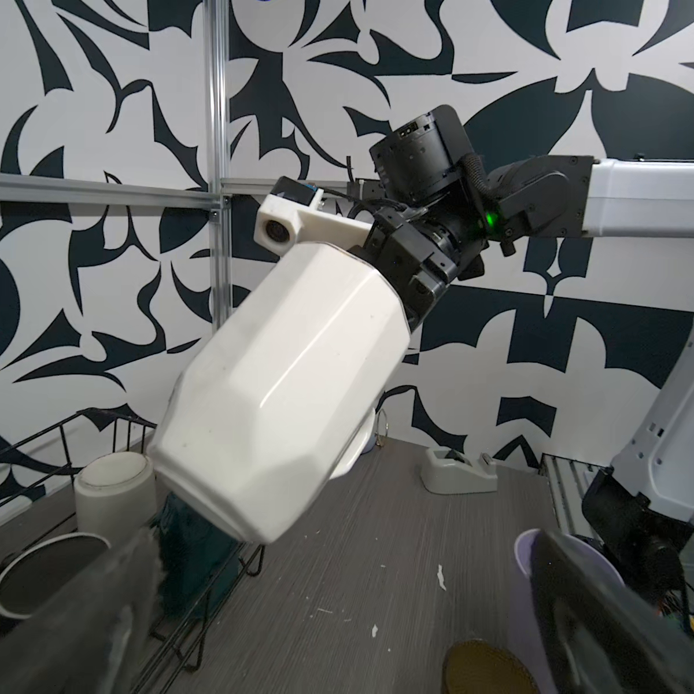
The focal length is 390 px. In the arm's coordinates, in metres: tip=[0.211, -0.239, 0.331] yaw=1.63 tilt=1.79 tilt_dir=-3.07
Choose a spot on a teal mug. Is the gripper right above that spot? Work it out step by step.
Teal mug: at (190, 559)
Spot straight below the gripper: below the image
Error right in the image ≈ -0.133 m
Error up in the image ≈ 0.234 m
Image right, in the arm's axes = (cos(yaw), sin(yaw)) = (cos(1.63), sin(1.63)) = (-0.059, 0.998)
Image up, in the arm's axes = (-sin(yaw), cos(yaw)) = (-0.998, -0.059)
Move = error right · image right + error up · image up = -0.133 · (-0.059, 0.998) + 0.234 · (-0.998, -0.059) = (-0.226, -0.147) m
New position = tip + move = (0.211, -0.239) + (-0.226, -0.147) = (-0.015, -0.386) m
Length of the move = √((-0.226)² + (-0.147)²) = 0.270 m
Lined up (within 0.02 m)? 0.270 ≥ 0.02, so no
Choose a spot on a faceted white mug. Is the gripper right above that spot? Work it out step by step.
Faceted white mug: at (114, 498)
Spot straight below the gripper: below the image
Error right in the image ≈ -0.241 m
Error up in the image ≈ 0.300 m
Image right, in the arm's axes = (cos(yaw), sin(yaw)) = (cos(1.63), sin(1.63)) = (-0.059, 0.998)
Image up, in the arm's axes = (-sin(yaw), cos(yaw)) = (-0.998, -0.059)
Move = error right · image right + error up · image up = -0.241 · (-0.059, 0.998) + 0.300 · (-0.998, -0.059) = (-0.285, -0.258) m
New position = tip + move = (0.211, -0.239) + (-0.285, -0.258) = (-0.074, -0.497) m
Length of the move = √((-0.285)² + (-0.258)²) = 0.384 m
Lined up (within 0.02 m)? 0.384 ≥ 0.02, so no
